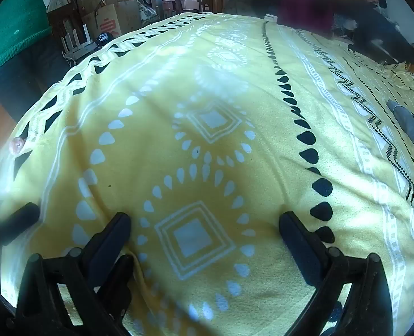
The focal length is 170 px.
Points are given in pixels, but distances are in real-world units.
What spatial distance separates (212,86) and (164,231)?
191mm

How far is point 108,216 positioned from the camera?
0.408 feet

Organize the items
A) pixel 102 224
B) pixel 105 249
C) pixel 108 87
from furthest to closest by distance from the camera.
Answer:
1. pixel 108 87
2. pixel 102 224
3. pixel 105 249

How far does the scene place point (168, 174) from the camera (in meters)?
0.150

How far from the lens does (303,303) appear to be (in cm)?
8.8

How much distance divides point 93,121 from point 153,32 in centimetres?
40.1

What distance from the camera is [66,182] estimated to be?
4.85 inches

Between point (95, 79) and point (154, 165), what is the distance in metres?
0.200

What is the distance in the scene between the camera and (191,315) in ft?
0.295

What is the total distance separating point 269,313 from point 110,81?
1.061ft

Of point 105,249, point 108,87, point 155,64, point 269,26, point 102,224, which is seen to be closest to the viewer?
point 105,249

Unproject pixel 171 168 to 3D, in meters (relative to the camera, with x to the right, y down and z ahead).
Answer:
(-0.031, 0.000, 0.153)

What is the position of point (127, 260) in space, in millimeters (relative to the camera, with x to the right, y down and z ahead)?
(-57, 67, 103)

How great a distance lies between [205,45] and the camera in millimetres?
319

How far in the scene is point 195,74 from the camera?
0.774 ft

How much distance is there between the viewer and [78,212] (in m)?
0.116

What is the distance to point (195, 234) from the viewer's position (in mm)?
125

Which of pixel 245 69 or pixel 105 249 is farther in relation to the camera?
pixel 245 69

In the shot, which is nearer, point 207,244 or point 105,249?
point 105,249

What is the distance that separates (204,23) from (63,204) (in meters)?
0.705

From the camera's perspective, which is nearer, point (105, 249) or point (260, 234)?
point (105, 249)

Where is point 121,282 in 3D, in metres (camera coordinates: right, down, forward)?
(-0.057, 0.077, 0.088)

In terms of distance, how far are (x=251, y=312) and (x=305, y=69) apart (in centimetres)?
40.6
